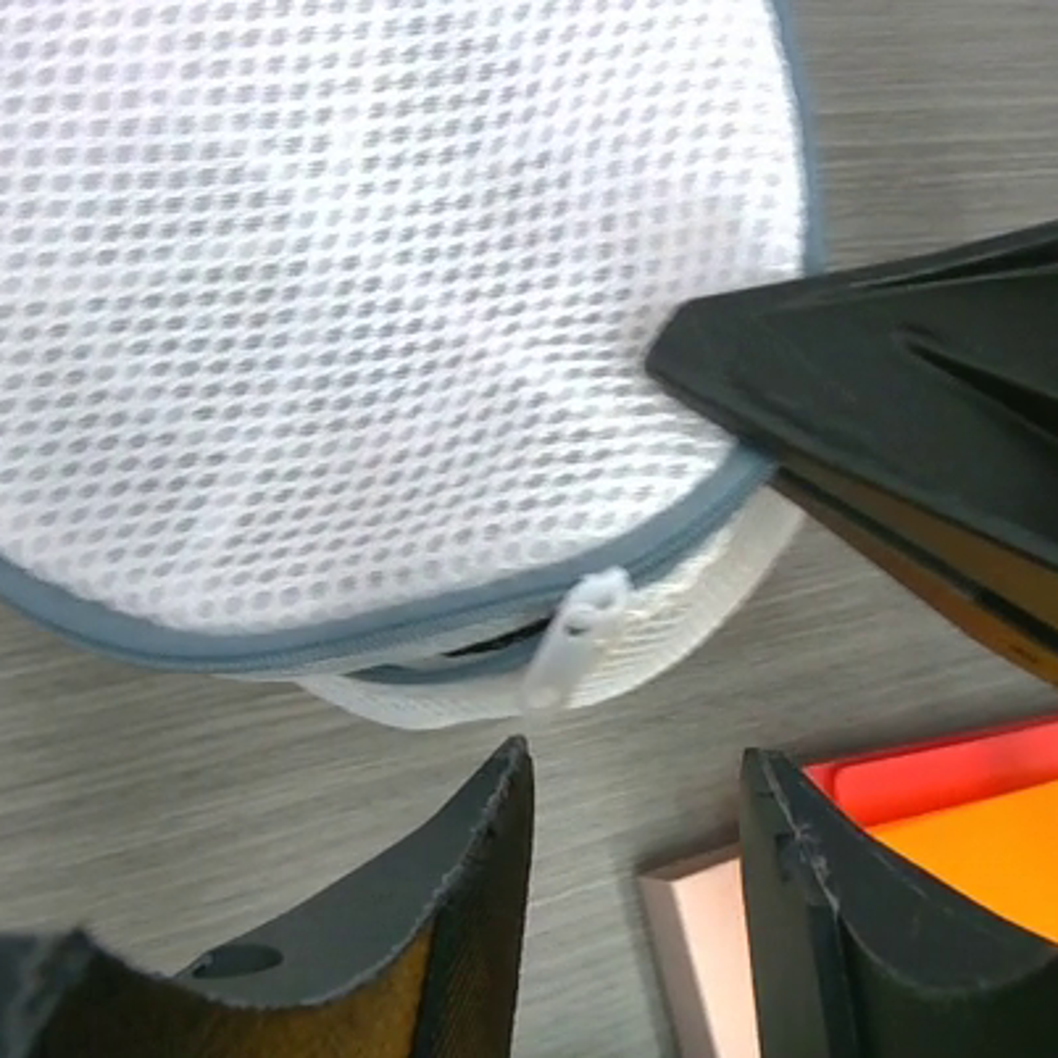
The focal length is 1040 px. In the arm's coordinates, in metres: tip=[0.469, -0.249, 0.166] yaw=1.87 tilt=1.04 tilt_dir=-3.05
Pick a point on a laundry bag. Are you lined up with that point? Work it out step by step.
Laundry bag: pixel (240, 314)
Going straight down, the gripper lands at: (476, 766)
Offset right in the image: about -0.058 m
Offset up in the image: about 0.064 m
Image right, in the arm's axes = (cos(yaw), sin(yaw)) = (cos(1.87), sin(1.87)) = (-0.295, 0.956)
Image up, in the arm's axes = (-sin(yaw), cos(yaw)) = (-0.956, -0.295)
Move = offset right * image right + offset up * image up = -0.058 * (-0.295, 0.956) + 0.064 * (-0.956, -0.295) = (-0.044, -0.074) m
New position = tip + move = (0.469, -0.249) + (-0.044, -0.074) = (0.425, -0.323) m
Distance to move = sqrt((-0.044)^2 + (-0.074)^2) = 0.086 m
Lined up (within 0.02 m)? 0.086 >= 0.02, so no
